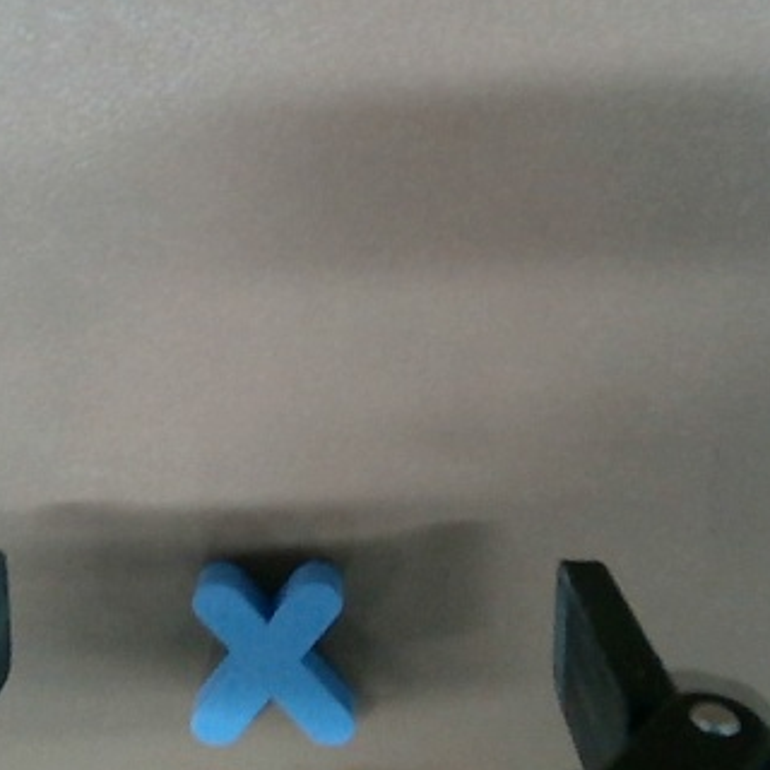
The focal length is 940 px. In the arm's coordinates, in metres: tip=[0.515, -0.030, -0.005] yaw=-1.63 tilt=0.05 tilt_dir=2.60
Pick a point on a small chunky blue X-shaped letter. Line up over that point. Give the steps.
Small chunky blue X-shaped letter: at (273, 662)
Where the gripper would land: (283, 603)
Error right in the image ~ -0.002 m
Error up in the image ~ -0.008 m
Image right, in the arm's axes = (cos(yaw), sin(yaw)) = (cos(-1.63), sin(-1.63)) = (-0.059, -0.998)
Image up, in the arm's axes = (-sin(yaw), cos(yaw)) = (0.998, -0.059)
Move = error right * image right + error up * image up = -0.002 * (-0.059, -0.998) + (-0.008) * (0.998, -0.059) = (-0.008, 0.002) m
Target = tip + move = (0.515, -0.030) + (-0.008, 0.002) = (0.507, -0.028) m
Distance to move = sqrt((-0.008)**2 + 0.002**2) = 0.008 m
Lined up already (within 0.02 m)? 0.008 < 0.02, so yes
